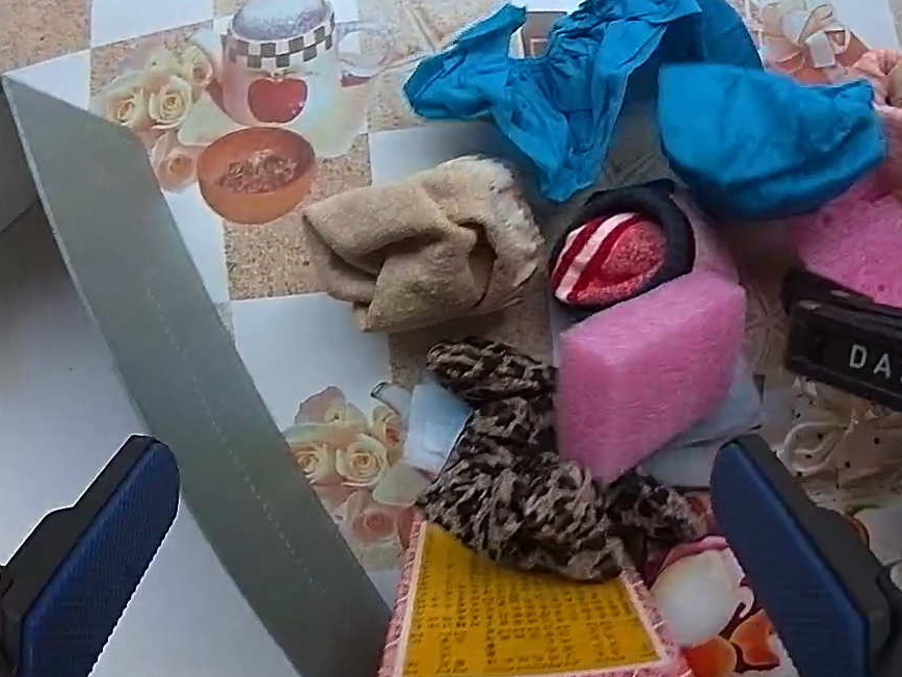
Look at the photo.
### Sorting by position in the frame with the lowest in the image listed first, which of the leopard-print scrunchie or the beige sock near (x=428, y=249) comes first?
the leopard-print scrunchie

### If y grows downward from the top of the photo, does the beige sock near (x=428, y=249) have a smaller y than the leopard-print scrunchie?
yes

